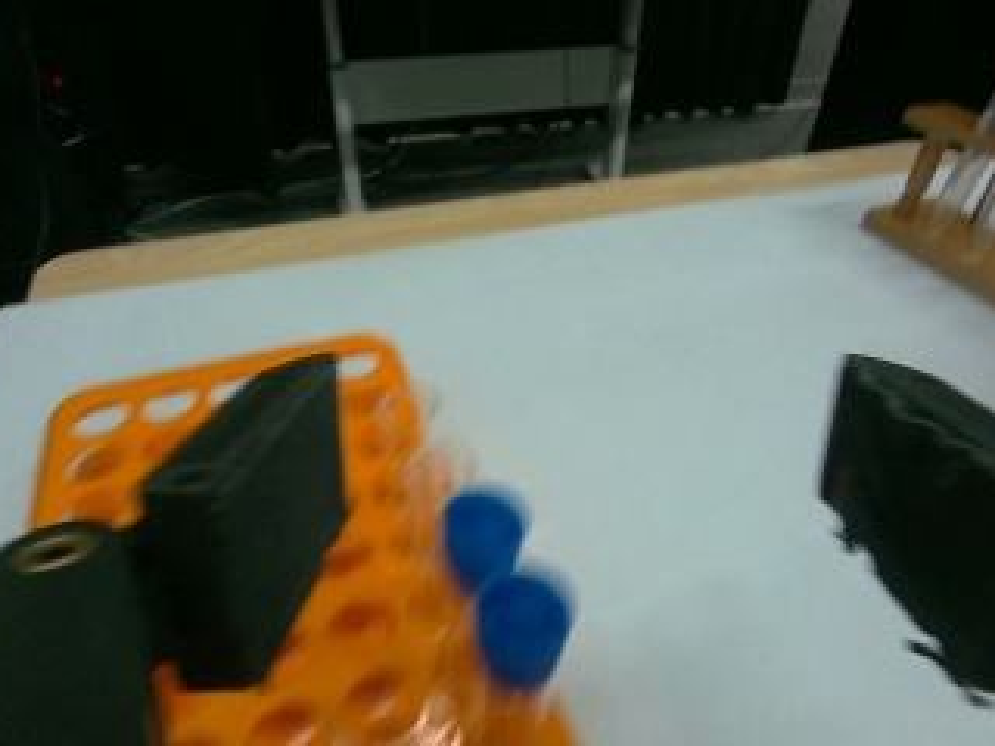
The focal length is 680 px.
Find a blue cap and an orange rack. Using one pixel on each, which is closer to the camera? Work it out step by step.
Blue cap: pixel (523, 613), depth: about 10.8 cm
Orange rack: pixel (356, 691), depth: about 16.7 cm
Comparison: 10.8 < 16.7
Closer: blue cap
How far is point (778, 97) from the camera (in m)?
2.571
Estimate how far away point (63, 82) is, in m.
1.652
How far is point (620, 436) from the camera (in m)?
0.308
